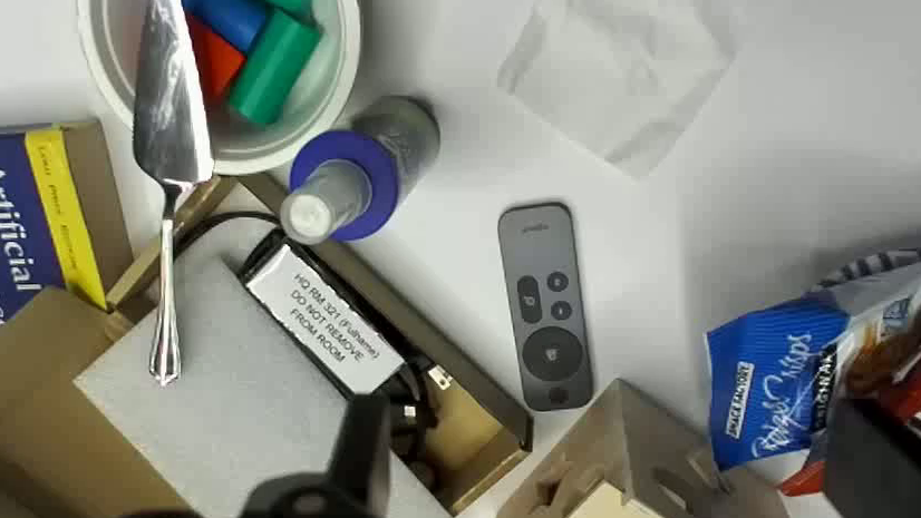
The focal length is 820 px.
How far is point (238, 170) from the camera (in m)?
0.460
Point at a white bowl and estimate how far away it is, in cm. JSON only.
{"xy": [118, 8], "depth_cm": 44.7}
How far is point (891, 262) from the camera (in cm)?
46.3
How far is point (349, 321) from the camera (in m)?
0.507
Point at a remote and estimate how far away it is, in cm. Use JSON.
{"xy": [535, 228], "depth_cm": 50.4}
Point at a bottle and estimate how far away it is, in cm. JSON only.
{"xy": [361, 164], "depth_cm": 36.9}
